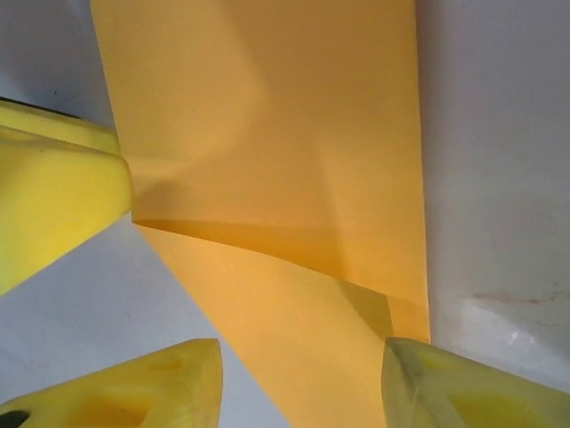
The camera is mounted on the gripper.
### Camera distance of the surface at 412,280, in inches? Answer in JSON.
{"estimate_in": 4}

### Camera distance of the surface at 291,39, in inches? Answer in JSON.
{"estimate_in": 4}

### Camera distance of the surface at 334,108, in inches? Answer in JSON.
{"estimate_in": 4}

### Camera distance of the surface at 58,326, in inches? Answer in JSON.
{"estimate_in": 9}

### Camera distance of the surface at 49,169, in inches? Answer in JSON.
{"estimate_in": 4}

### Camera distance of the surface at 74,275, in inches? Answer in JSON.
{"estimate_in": 9}

